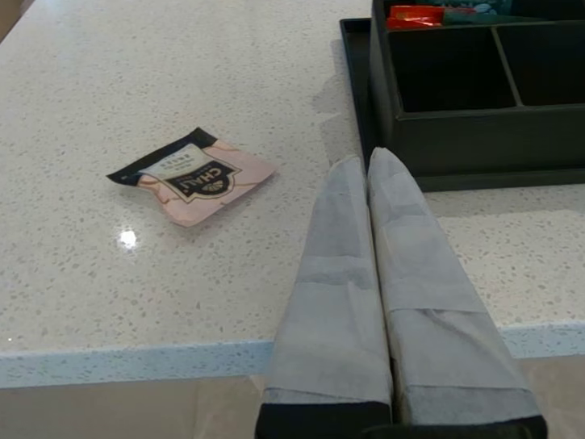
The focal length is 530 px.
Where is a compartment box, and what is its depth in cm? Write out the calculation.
Pixel: (500, 97)
Endpoints: (503, 24), (509, 170)
Size in pixels = √((509 − 503)² + (170 − 24)²) = 146 px
Physical size ≈ 9.9 cm
Distance = focal length × physical size ÷ size in pixels = 530 × 9.9 ÷ 146 = 35.9 cm
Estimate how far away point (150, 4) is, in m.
0.591
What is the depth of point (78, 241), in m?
0.350
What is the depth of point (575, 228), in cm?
34.4
